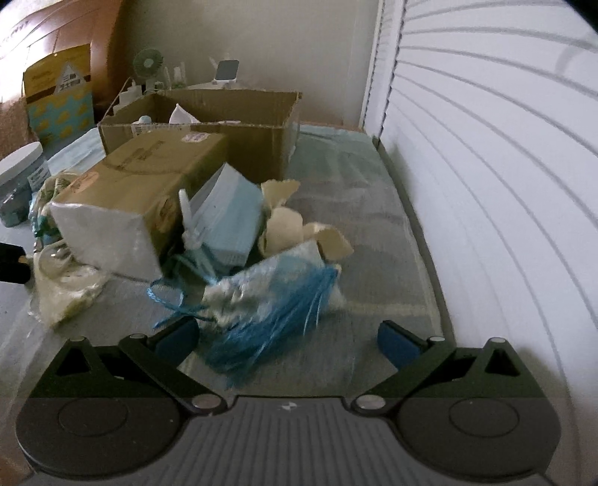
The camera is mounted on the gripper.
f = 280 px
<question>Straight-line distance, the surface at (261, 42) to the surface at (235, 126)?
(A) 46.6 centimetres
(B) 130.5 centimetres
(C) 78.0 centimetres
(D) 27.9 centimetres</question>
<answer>C</answer>
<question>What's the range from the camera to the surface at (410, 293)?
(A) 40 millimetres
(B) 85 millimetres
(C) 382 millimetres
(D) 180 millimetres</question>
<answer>D</answer>
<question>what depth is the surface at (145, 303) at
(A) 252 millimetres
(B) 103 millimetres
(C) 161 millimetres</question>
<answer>C</answer>
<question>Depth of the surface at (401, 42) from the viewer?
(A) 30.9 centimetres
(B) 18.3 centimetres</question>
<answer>A</answer>
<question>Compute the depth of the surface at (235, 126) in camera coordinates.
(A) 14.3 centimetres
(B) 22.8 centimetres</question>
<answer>B</answer>
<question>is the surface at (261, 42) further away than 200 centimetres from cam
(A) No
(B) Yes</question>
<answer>A</answer>
